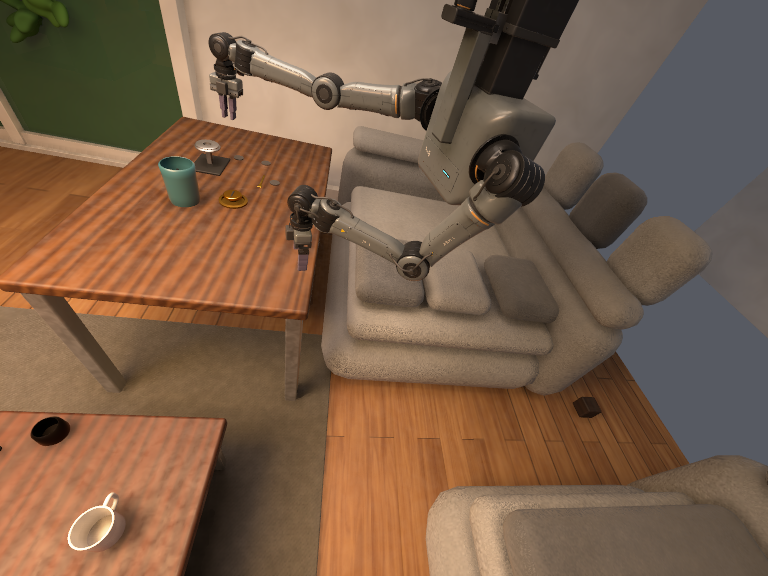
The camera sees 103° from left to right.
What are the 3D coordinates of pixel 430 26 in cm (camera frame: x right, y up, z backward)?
(32.4, 182.4, -216.3)

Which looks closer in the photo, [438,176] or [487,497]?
[438,176]

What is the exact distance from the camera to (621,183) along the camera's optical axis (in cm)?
167.4

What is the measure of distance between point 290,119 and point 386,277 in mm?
1834

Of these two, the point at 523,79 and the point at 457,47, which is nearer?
the point at 523,79

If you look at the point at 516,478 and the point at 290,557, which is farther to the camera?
the point at 516,478

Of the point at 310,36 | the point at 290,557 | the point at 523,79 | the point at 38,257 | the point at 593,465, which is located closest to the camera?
the point at 523,79

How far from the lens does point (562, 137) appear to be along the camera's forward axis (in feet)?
9.081

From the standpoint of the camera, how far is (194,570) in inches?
44.18

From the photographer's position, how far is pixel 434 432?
5.552 ft

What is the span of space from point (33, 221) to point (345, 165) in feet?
6.940

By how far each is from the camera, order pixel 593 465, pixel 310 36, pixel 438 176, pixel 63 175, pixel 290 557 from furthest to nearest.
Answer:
pixel 63 175, pixel 310 36, pixel 593 465, pixel 290 557, pixel 438 176

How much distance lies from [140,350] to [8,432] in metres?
0.685

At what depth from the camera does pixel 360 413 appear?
1.670 metres

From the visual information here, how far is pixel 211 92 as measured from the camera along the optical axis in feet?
7.799

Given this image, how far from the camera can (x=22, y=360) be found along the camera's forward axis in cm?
145.4

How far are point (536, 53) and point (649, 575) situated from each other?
1.474 m

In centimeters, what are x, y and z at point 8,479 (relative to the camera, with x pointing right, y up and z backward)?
(-106.1, -54.1, -87.6)

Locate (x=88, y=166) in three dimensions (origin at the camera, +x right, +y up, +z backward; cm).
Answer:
(-242.3, 99.6, -254.2)

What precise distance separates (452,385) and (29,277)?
1898mm

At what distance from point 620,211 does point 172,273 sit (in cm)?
210.2

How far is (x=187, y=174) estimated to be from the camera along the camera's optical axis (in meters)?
1.220

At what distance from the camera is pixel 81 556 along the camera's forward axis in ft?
2.657
